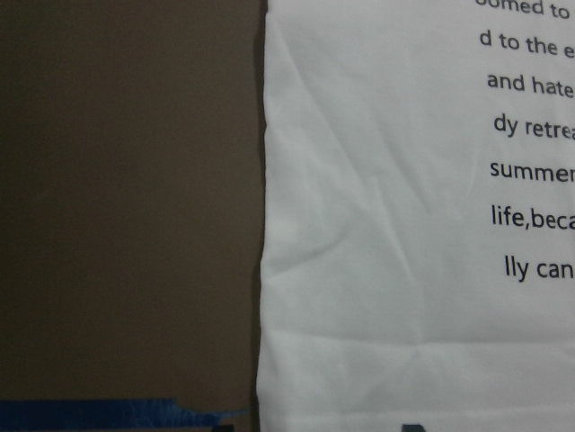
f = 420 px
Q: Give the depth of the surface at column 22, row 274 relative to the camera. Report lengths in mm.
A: 150 millimeters
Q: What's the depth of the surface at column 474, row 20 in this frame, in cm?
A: 21 centimeters
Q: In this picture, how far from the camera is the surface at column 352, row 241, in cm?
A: 17 centimeters
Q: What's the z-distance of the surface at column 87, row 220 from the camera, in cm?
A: 16 centimeters
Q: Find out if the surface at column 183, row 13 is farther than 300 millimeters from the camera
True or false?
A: False
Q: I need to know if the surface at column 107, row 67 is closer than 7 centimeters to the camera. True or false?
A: False
